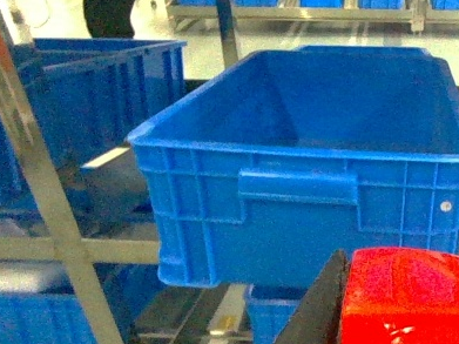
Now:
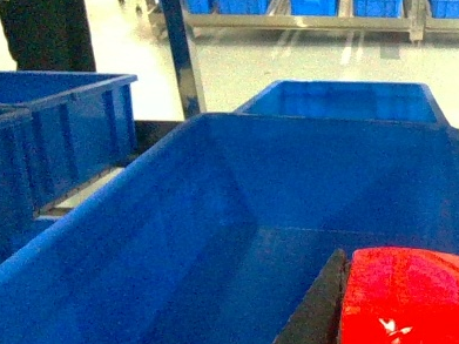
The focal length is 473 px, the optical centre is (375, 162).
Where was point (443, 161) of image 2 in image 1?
[436, 83]
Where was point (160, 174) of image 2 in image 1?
[238, 82]
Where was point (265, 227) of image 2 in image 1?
[303, 140]
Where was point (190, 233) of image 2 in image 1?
[253, 133]
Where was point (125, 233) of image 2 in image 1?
[222, 112]
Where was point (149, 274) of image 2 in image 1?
hidden
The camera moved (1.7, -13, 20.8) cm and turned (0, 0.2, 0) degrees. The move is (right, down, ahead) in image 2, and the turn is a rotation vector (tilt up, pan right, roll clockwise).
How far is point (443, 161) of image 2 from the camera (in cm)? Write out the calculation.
Match in image 1: (436, 83)
Lens distortion: small
Corrected for the turn = (436, 83) rotated by (0, -0.2, 0) degrees = (434, 83)
Parallax in y = 83 − 161 = -78 px
Pixels from centre = 83 − 162 = -79 px
Depth = (focal length × move down − pixels from centre × move ahead) / parallax = (473 × (-13) − (-79) × 20.8) / (-78) = (-6149 − (-1643.2)) / (-78) = -4505.8 / (-78) = 57.8 cm
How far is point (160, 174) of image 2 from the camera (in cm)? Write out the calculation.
Match in image 1: (238, 82)
Lens distortion: small
Corrected for the turn = (238, 82) rotated by (0, -0.2, 0) degrees = (236, 82)
Parallax in y = 82 − 174 = -92 px
Pixels from centre = 82 − 162 = -80 px
Depth = (focal length × move down − pixels from centre × move ahead) / parallax = (473 × (-13) − (-80) × 20.8) / (-92) = (-6149 − (-1664)) / (-92) = -4485 / (-92) = 48.8 cm
